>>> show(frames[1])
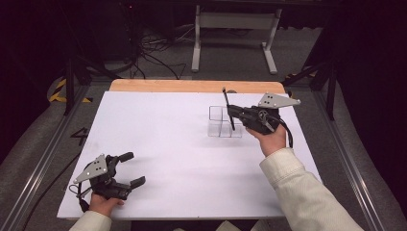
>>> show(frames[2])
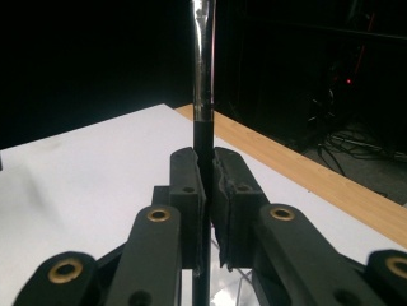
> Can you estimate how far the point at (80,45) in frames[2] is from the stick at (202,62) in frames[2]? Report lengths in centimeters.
Straight line: 84.9cm.
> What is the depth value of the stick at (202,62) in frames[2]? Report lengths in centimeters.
Looks like 8.4cm.
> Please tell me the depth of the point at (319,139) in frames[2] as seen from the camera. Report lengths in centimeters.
It's 174.4cm away.
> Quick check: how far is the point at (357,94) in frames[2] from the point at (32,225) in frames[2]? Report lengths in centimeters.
Best guess: 195.9cm.
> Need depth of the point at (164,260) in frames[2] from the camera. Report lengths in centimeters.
It's roughly 5.3cm from the lens.
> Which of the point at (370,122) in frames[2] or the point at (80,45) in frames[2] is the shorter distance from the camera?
The closer one is the point at (80,45) in frames[2].
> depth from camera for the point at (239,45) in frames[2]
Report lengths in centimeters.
Close to 140.2cm.
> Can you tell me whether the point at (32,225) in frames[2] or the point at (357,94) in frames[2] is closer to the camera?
The point at (32,225) in frames[2] sits closer.
